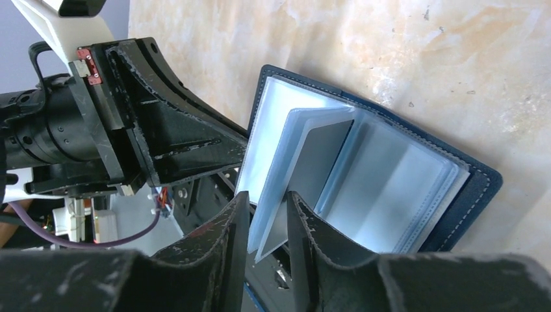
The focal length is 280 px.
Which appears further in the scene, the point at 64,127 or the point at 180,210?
the point at 180,210

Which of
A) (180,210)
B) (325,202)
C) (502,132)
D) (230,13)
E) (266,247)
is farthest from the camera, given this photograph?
(180,210)

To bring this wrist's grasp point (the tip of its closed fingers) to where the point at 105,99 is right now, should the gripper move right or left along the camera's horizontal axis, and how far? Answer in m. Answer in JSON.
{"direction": "left", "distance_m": 0.100}

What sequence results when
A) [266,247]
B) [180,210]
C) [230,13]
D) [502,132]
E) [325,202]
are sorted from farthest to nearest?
[180,210], [230,13], [325,202], [266,247], [502,132]

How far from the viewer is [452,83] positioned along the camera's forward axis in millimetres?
139

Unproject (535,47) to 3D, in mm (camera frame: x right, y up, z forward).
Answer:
(108, 46, 116)

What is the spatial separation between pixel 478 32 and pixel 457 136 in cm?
4.9

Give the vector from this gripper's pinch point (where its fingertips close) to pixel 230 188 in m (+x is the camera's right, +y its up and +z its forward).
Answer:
(-0.047, -0.014, 0.169)

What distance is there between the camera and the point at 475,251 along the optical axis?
0.455ft

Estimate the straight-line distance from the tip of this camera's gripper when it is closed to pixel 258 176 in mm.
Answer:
56

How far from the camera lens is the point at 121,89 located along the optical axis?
174 mm

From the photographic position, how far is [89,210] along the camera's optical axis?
1.119m

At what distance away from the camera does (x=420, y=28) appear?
148mm

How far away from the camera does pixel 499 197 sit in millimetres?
129

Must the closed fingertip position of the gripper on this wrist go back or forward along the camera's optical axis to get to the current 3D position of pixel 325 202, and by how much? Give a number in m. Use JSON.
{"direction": "forward", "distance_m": 0.036}

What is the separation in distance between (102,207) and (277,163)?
77.5 cm

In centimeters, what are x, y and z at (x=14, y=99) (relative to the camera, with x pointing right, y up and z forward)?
(-18.3, 4.1, 19.4)

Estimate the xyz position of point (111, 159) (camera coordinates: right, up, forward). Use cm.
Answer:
(-10.7, -0.1, 18.2)

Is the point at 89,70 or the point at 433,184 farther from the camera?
the point at 89,70

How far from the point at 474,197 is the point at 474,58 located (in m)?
0.065

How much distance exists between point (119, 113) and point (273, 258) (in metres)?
0.175

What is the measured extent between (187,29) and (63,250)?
36.2 centimetres

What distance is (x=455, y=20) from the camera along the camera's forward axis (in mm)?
136

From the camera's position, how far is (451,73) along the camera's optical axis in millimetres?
139

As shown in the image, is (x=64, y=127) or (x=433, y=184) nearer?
(x=433, y=184)

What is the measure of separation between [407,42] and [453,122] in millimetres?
50

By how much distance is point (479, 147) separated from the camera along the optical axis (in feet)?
0.439
